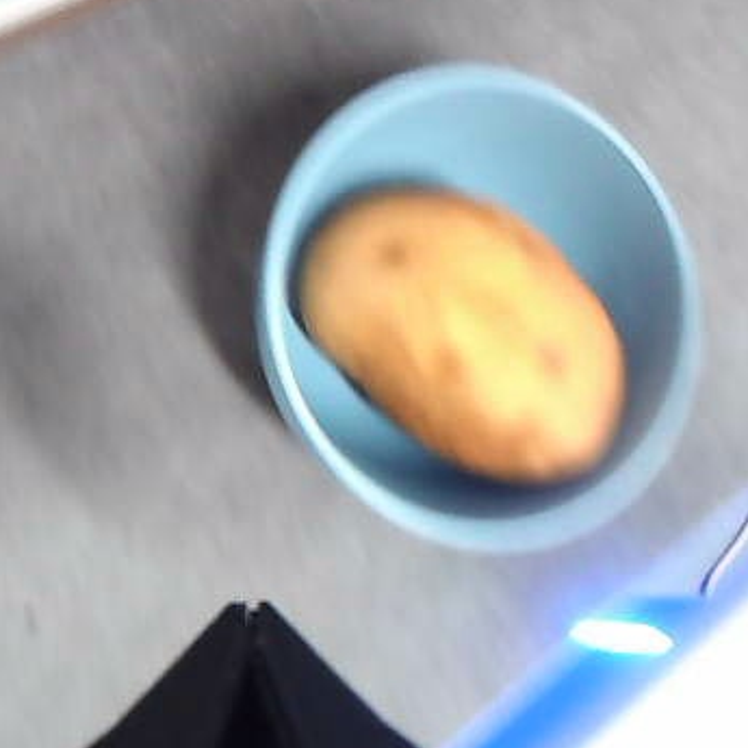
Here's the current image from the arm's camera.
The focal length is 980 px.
**If you had to nudge the potato out of the gripper's reach, which direction, left or right, in the camera frame would you nudge it?**
Right

**In a vertically flipped version of this photo, is the bowl seen at <495, 133> on the right or left?**
Right

**If the gripper closed right now aiming at the potato, on which side of the potato, from the camera's view, would the gripper close, left or right?**
Left

